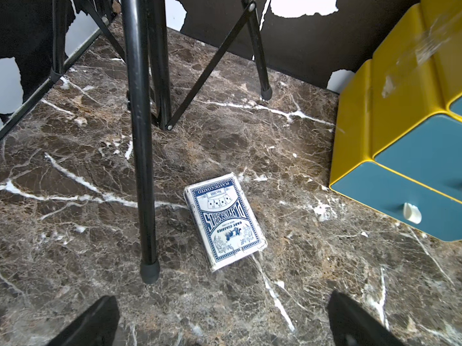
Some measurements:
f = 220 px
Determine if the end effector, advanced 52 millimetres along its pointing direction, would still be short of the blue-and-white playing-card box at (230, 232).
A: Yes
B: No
A
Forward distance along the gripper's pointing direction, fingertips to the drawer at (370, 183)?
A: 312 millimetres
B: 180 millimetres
B
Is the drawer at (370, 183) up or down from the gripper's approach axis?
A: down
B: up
A
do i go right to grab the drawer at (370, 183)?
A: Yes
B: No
A
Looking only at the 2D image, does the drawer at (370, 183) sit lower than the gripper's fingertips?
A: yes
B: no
B
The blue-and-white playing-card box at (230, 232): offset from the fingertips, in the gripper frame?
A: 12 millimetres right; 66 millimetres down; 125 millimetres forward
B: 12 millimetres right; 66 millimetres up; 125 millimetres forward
A
